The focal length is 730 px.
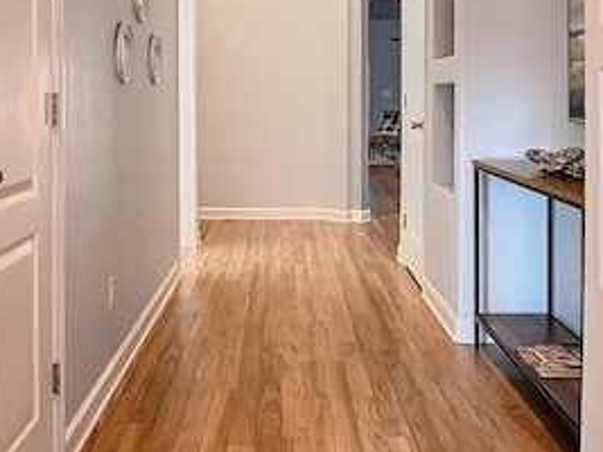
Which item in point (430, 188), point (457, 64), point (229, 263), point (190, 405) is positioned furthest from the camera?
point (229, 263)

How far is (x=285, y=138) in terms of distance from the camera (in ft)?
21.9

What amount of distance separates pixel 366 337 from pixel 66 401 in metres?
1.61

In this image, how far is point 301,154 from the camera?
21.9 feet

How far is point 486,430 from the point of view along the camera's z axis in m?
2.59

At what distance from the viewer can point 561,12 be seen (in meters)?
3.16

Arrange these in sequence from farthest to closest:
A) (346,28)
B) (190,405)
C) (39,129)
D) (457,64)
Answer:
1. (346,28)
2. (457,64)
3. (190,405)
4. (39,129)

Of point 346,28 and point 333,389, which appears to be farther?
point 346,28

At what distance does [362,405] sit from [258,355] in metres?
0.65

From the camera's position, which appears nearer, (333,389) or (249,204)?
(333,389)

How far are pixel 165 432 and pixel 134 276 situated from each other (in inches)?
34.2

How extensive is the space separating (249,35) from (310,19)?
58cm

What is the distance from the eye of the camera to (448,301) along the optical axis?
12.1 ft

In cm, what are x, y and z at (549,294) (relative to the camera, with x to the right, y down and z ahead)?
(110, 29, 333)

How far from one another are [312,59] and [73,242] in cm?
458

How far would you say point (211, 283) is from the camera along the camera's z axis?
4503mm

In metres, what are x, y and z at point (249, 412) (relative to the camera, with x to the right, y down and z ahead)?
(-0.19, 0.64, 2.69)

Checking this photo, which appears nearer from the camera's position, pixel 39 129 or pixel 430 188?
pixel 39 129

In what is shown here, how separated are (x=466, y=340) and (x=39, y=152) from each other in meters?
2.20

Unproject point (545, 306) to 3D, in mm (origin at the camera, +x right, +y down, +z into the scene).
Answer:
(1082, 337, 3360)

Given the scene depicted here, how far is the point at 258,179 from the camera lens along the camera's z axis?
674cm

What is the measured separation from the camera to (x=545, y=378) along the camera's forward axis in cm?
256

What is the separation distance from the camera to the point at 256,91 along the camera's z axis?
6.57 meters
